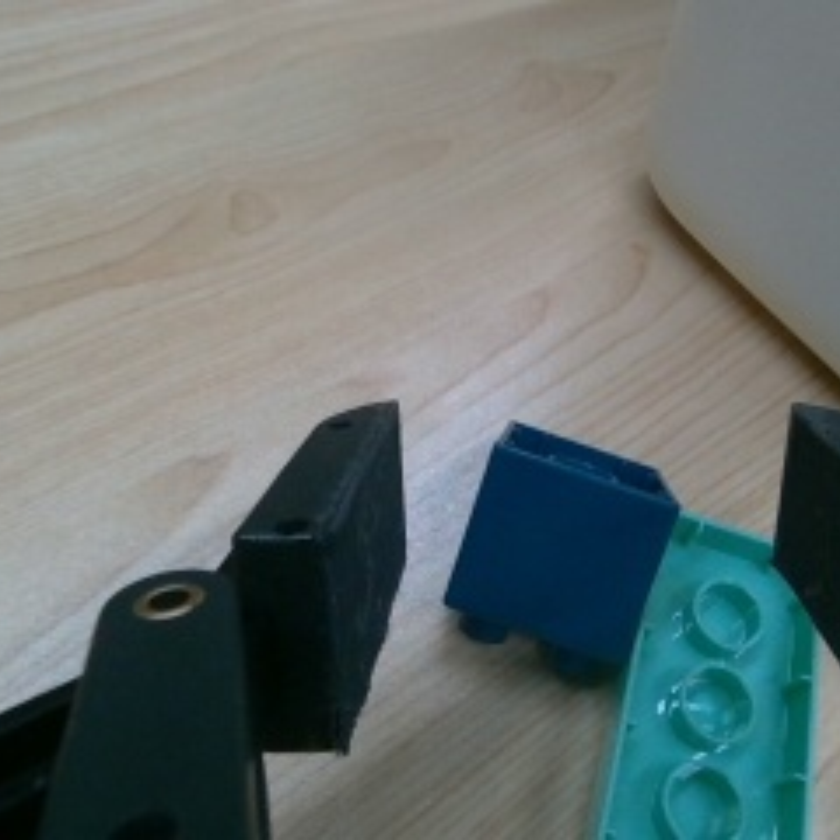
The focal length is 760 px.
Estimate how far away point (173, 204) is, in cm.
18.0
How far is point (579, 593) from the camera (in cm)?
12.3
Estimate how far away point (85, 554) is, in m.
0.132
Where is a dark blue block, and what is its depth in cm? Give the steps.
Position in the image: (575, 505)
Edges: (469, 521), (648, 581)
Apparent size = √((648 - 469)² + (581 - 521)²) = 189 px
Actual size ≈ 3.0 cm
Distance = focal length · actual size / apparent size = 760 · 3.0 / 189 = 12.1 cm
